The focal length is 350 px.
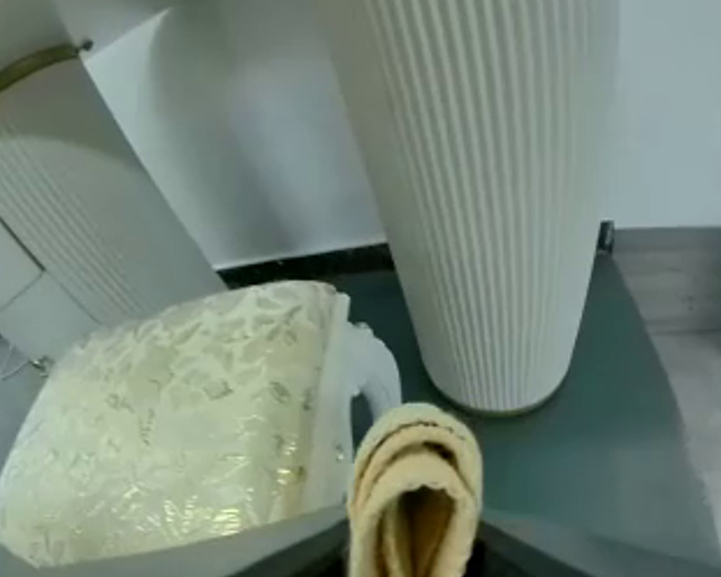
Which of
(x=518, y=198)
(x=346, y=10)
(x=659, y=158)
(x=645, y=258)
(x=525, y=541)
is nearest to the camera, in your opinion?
(x=525, y=541)

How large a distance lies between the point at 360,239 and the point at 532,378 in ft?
1.837

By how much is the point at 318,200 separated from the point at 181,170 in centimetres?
35.6

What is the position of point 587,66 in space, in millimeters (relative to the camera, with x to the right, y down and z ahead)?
(166, -177, 215)

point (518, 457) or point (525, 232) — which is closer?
point (525, 232)

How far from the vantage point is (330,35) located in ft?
0.941

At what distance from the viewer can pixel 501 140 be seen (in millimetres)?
255

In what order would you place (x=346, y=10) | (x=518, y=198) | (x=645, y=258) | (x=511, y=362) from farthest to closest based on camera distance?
1. (x=645, y=258)
2. (x=511, y=362)
3. (x=518, y=198)
4. (x=346, y=10)

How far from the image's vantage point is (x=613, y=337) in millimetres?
581

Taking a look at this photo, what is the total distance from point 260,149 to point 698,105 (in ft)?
3.136

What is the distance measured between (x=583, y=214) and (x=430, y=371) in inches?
15.19

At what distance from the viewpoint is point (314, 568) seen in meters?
0.065

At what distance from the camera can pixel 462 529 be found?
0.231ft

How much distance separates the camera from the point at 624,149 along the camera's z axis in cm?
60.8

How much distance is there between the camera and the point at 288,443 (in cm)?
18.5

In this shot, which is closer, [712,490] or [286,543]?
[286,543]

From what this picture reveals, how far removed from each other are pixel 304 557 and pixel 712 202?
106.2cm

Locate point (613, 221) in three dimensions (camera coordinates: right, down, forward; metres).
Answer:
(0.596, -0.178, 0.711)

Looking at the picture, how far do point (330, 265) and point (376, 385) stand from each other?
669 mm

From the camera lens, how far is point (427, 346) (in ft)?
1.756

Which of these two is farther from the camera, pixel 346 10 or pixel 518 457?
pixel 518 457

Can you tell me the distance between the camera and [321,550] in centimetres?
7.0

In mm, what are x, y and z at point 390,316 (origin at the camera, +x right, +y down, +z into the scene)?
(70, 64, 814)
